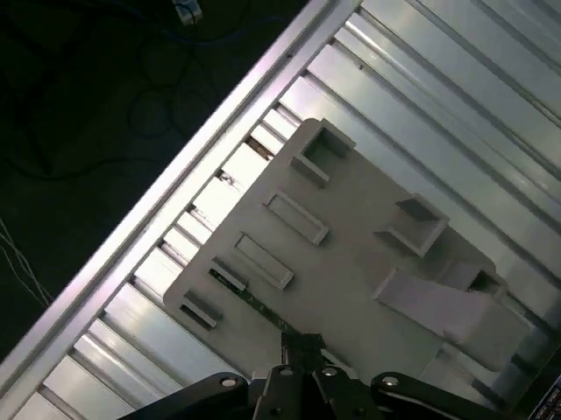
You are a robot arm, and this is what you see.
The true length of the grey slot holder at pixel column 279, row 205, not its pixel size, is 0.055 meters.
